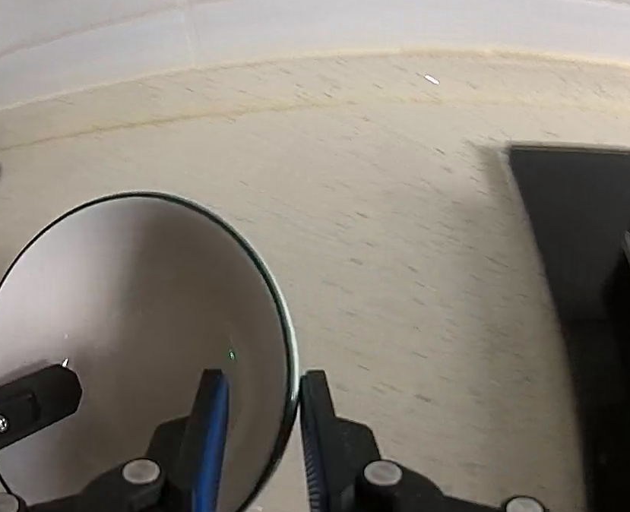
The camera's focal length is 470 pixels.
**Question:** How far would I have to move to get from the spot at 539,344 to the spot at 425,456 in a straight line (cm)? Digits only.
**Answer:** 8.0

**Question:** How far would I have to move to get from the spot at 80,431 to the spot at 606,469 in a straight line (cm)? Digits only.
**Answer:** 21.3

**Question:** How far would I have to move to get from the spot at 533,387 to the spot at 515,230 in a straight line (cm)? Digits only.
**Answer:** 9.8

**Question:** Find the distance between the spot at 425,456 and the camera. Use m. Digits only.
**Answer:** 0.180

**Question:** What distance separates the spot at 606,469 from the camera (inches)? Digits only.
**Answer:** 6.3

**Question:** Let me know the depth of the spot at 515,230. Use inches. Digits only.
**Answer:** 10.1

